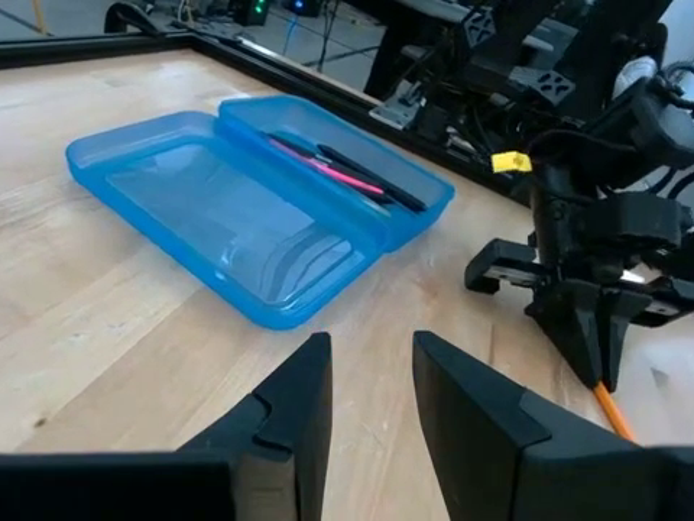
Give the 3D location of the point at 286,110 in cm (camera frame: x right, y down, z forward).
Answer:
(-6.7, -16.6, 52.1)

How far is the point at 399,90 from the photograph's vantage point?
65.4 cm

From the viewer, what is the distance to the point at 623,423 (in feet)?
1.050

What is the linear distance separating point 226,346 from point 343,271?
11.0 centimetres

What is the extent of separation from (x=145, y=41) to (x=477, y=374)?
2.150ft

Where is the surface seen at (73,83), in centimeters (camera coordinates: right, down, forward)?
(-27.2, -17.6, 45.1)

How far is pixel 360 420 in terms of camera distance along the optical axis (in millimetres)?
249

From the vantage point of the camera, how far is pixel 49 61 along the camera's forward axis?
47.0cm

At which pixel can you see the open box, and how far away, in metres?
[249, 203], 0.375 metres

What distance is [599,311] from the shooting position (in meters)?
0.355

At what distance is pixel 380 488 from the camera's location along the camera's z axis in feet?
0.725

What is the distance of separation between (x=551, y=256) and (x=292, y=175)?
215mm

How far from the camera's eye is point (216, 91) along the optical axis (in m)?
0.567

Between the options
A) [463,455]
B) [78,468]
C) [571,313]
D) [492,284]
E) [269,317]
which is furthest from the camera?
[492,284]

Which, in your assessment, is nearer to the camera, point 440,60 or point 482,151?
point 440,60

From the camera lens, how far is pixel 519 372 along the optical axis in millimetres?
333

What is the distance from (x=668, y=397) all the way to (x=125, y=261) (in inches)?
16.28

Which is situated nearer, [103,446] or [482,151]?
[103,446]
